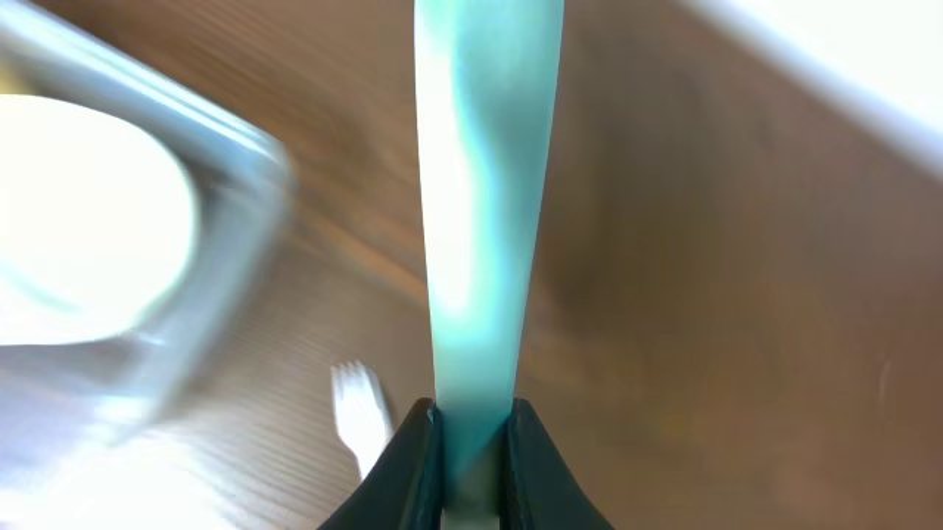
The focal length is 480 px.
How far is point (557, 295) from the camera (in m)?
0.349
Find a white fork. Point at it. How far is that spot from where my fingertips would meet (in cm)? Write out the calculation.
Where the fingertips would meet: pixel (465, 438), depth ≈ 9.5 cm
White fork: pixel (361, 414), depth ≈ 30.9 cm
Forward = object depth - fingertip depth = 30.9 - 9.5 = 21.4 cm
Right of the fingertips ≈ -6.8 cm
Down from the fingertips ≈ 6.3 cm
Total distance = √(forward² + right² + down²) = √(21.4² + (-6.8)² + 6.3²) = 23.3 cm
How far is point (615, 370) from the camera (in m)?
0.349
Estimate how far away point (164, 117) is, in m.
0.313
